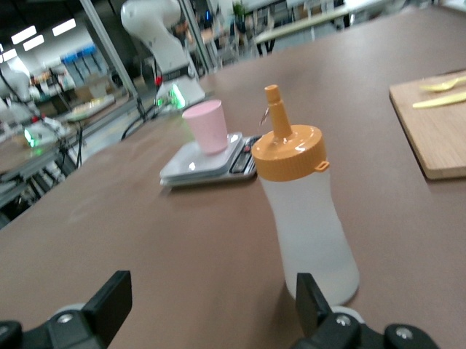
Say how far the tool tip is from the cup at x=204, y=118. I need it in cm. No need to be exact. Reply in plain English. From the end effector fingertips to the cup at x=204, y=118 it is 37 centimeters.
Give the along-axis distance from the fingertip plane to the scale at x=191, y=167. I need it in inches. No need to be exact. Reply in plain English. The forward distance from the fingertips along the gripper's pointing direction to the scale at x=191, y=167 is 14 inches.
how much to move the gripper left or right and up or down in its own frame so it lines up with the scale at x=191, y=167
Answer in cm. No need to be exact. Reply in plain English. To center the scale at x=191, y=167 on the tool axis, the gripper moves 7 centimeters to the left and 3 centimeters up.
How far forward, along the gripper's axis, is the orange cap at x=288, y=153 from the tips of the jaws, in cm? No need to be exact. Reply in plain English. Projected onto the approach axis, the distance from the fingertips to the orange cap at x=288, y=153 comes to 3 centimeters.
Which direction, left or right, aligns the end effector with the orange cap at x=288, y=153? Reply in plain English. With respect to the fingers, the orange cap at x=288, y=153 is located on the right.
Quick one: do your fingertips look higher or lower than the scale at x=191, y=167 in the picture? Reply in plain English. The fingertips are lower in the picture.
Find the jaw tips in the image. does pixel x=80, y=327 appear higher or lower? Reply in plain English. In the image, pixel x=80, y=327 appears lower than the jaw tips.
